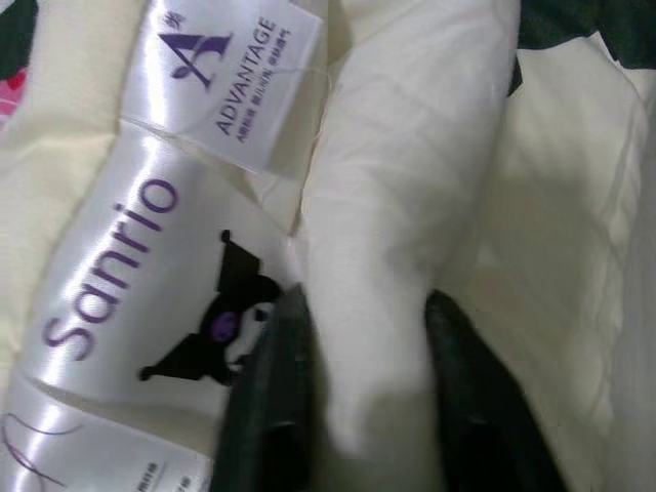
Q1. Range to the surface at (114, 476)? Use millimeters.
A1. 83 mm

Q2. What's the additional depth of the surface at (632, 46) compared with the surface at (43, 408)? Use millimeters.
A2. 105 mm

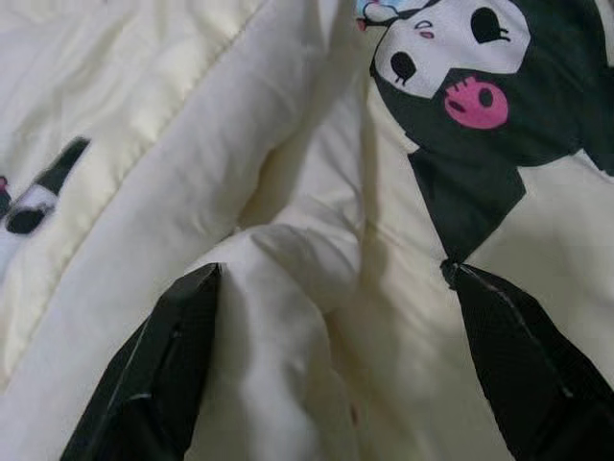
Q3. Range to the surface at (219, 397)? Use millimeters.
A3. 90 mm

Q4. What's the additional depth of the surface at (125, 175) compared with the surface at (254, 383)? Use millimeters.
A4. 50 mm

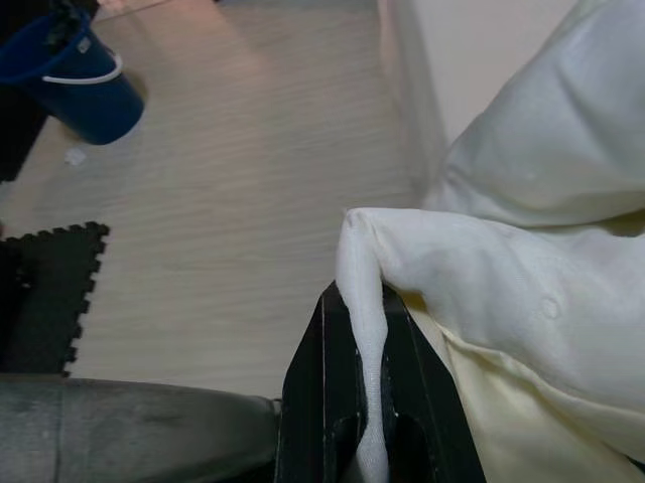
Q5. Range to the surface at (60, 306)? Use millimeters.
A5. 901 mm

